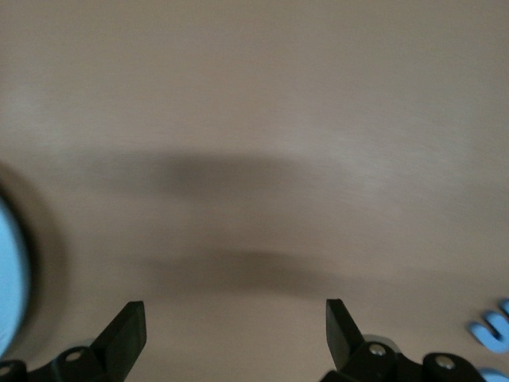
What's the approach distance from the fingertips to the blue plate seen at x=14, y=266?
3.4 inches
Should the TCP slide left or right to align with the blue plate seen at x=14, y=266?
Left
